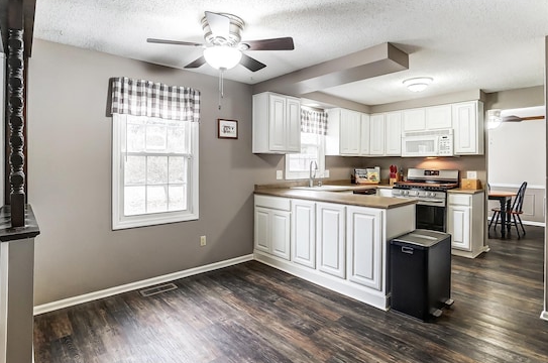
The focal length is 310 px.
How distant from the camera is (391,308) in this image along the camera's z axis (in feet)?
9.32

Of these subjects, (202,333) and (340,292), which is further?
(340,292)

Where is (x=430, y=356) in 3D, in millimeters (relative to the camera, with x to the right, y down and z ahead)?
(1036, 1163, 2152)

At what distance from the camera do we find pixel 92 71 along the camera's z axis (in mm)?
2866

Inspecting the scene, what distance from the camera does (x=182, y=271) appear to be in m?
3.54

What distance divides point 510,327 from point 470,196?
227 centimetres

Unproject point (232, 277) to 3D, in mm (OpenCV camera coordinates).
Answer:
(-474, 1091, 3554)

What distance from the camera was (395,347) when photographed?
2247 mm

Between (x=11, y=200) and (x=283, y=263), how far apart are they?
2.88m

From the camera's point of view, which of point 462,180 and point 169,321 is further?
point 462,180

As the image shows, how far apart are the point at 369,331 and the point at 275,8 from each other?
250 cm

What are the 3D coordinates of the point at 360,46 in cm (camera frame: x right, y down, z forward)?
(79, -123, 289)

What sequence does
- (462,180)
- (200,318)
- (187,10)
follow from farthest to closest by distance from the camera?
1. (462,180)
2. (200,318)
3. (187,10)

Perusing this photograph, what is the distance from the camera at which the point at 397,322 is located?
2.62 meters

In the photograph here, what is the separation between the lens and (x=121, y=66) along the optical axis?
3.05 meters

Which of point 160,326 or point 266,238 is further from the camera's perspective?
point 266,238

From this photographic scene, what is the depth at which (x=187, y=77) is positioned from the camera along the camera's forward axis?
354 cm

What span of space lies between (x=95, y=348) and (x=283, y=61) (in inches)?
117

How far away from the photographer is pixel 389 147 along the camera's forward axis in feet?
18.5

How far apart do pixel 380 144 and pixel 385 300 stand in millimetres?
3509

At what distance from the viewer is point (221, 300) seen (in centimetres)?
295

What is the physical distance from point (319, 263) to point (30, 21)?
3.08 m

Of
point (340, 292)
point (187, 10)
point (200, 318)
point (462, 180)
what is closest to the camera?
point (187, 10)
